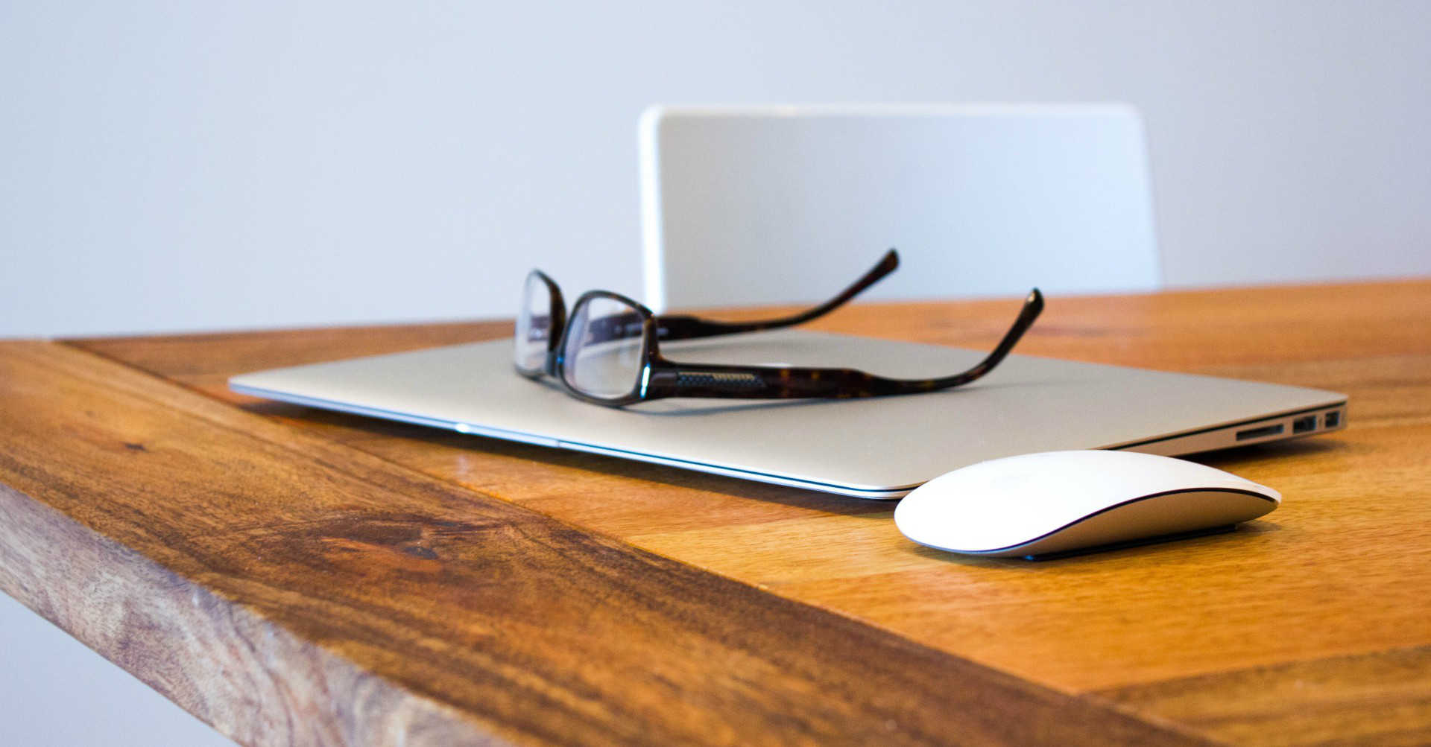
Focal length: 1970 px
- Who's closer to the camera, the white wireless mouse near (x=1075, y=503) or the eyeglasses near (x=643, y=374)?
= white wireless mouse
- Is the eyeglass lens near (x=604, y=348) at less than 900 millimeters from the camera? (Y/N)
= Y
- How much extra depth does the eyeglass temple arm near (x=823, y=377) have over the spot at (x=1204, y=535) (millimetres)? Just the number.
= 118
